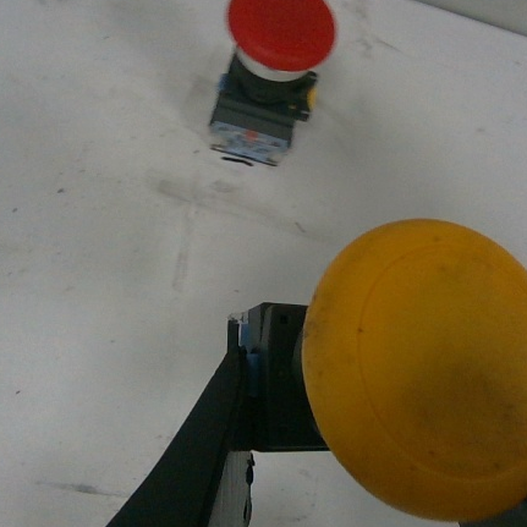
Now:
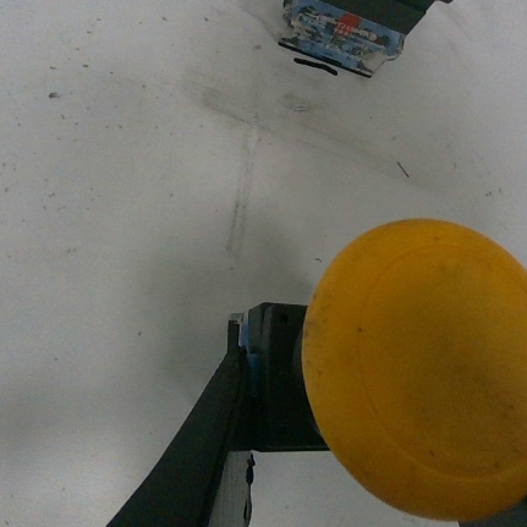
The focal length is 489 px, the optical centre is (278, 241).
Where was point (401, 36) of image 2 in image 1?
[286, 141]
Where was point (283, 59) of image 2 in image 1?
[213, 158]
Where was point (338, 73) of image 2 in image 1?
[252, 165]
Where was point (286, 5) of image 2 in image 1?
[208, 126]
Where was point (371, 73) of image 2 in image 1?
[276, 163]
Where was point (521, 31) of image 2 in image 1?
[392, 126]
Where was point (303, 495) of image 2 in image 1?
hidden
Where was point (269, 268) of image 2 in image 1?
[202, 297]
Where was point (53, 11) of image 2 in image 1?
[62, 138]
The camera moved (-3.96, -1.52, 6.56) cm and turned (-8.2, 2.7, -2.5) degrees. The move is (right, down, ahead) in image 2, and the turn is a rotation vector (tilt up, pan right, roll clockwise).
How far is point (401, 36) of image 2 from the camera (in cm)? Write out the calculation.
Same point in image 1: (286, 141)
Lens distortion: small
Corrected for the turn = (286, 141) rotated by (8.2, -2.7, 2.5) degrees = (269, 65)
Disparity in x = 269 − 401 = -132 px
Pixels from centre = 269 − 278 = -9 px
Depth = (focal length × move right − pixels from centre × move ahead) ÷ disparity = (489 × (-3.96) − (-9) × 6.56) ÷ (-132) = (-1936.44 − (-59.04)) ÷ (-132) = -1877.4 ÷ (-132) = 14.2 cm
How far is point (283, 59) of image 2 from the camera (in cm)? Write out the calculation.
Same point in image 1: (213, 158)
Lens distortion: small
Corrected for the turn = (213, 158) rotated by (8.2, -2.7, 2.5) degrees = (192, 79)
Disparity in x = 192 − 283 = -91 px
Pixels from centre = 192 − 278 = -86 px
Depth = (focal length × move right − pixels from centre × move ahead) ÷ disparity = (489 × (-3.96) − (-86) × 6.56) ÷ (-91) = (-1936.44 − (-564.16)) ÷ (-91) = -1372.28 ÷ (-91) = 15.1 cm
